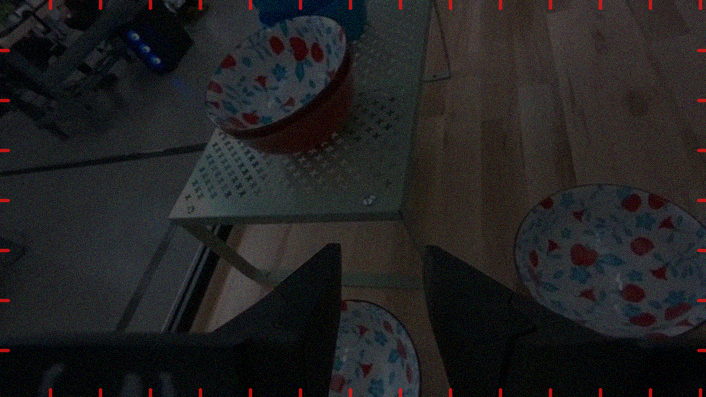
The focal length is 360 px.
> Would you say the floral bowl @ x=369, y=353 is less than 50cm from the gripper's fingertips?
Yes.
